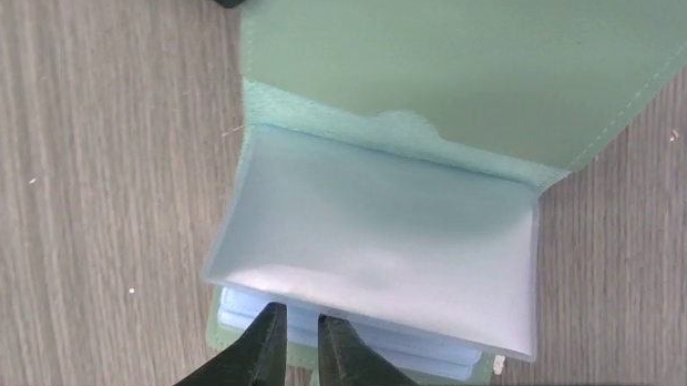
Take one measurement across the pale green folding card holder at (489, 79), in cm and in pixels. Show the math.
Actual size: about 10.3 cm
Opposite edges: (244, 89), (659, 89)
Size in pixels = 659 - 244 = 415 px
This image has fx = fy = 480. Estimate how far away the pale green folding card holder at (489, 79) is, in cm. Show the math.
Depth = focal length * actual size / size in pixels = 480 * 10.3 / 415 = 11.9 cm
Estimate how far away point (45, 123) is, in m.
0.17
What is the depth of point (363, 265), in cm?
13.6
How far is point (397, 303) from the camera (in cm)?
13.5
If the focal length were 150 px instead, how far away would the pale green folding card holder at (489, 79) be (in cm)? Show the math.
Depth = focal length * actual size / size in pixels = 150 * 10.3 / 415 = 3.7 cm
